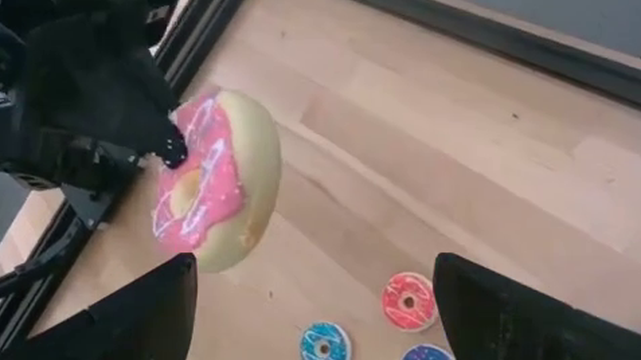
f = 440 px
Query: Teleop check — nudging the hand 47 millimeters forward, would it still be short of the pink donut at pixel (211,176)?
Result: yes
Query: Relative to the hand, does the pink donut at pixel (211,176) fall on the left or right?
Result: left
